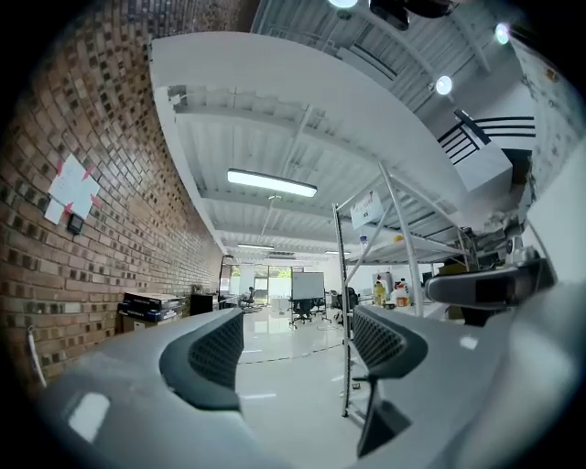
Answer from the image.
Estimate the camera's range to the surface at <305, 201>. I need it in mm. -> 2740
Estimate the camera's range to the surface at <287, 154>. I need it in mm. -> 1661
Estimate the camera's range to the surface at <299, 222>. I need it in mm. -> 3553
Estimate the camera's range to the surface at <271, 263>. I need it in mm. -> 4206
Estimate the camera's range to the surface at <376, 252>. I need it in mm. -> 875
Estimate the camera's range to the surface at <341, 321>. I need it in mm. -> 3667
